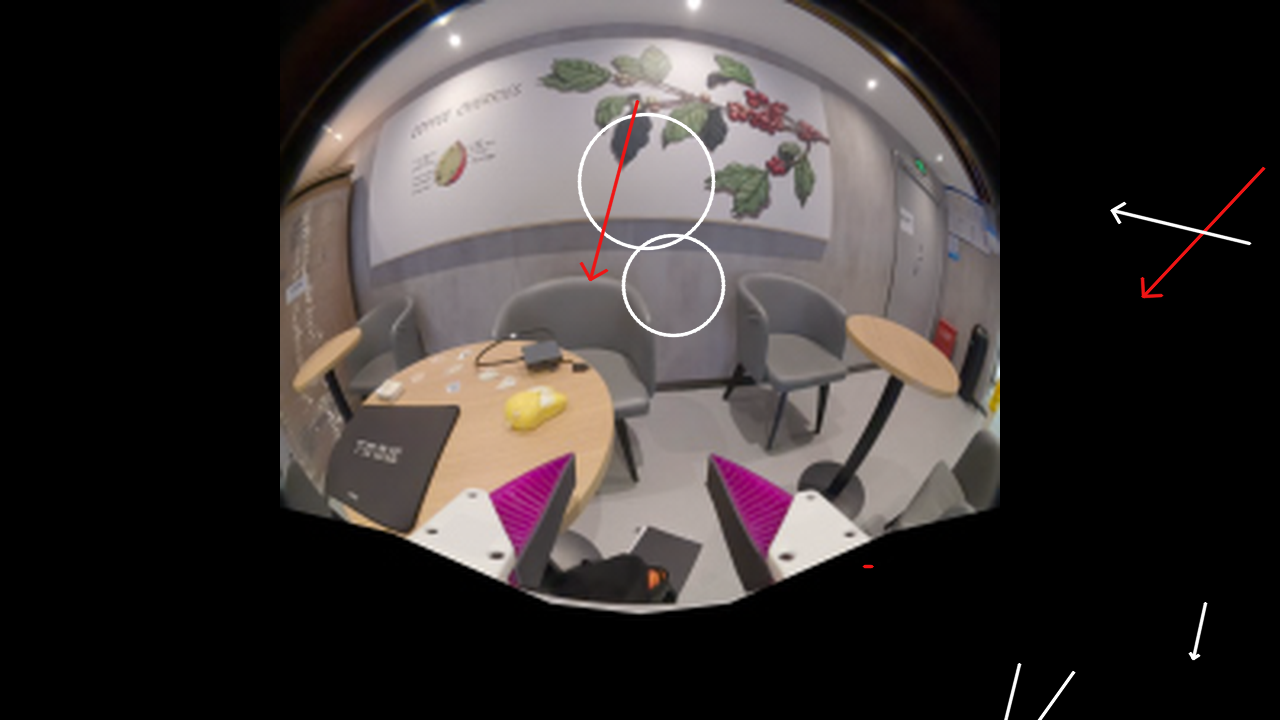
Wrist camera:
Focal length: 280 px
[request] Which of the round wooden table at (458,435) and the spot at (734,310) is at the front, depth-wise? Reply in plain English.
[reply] Of the round wooden table at (458,435) and the spot at (734,310), the camera is closer to the round wooden table at (458,435).
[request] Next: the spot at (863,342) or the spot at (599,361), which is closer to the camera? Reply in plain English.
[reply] Comparing the spot at (863,342) with the spot at (599,361), the nearer to the camera is the spot at (863,342).
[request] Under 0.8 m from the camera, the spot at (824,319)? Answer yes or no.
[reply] No
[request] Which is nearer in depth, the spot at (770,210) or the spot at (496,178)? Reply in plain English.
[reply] Out of the spot at (770,210) and the spot at (496,178), closest to the camera is the spot at (496,178).
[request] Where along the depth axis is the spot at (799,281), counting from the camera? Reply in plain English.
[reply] Along the camera's viewing axis, the spot at (799,281) is 1.40 m out.
